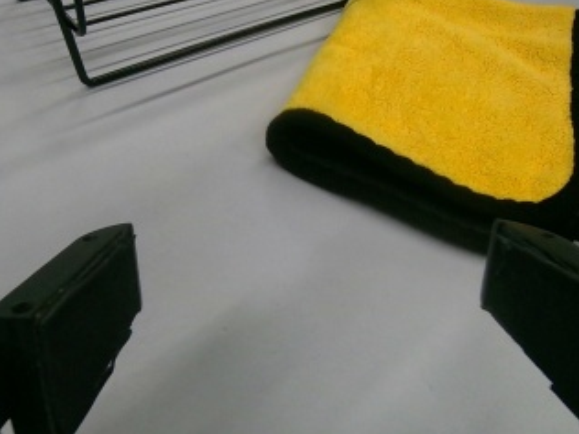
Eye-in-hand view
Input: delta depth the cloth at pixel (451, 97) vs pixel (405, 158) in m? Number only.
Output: 0.039
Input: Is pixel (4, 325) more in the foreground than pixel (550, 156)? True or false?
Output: true
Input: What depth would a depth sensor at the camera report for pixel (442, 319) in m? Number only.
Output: 0.152
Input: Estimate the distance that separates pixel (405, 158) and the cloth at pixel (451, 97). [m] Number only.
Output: 0.065
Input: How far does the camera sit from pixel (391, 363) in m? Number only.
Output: 0.140
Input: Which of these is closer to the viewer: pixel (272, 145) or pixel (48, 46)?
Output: pixel (272, 145)
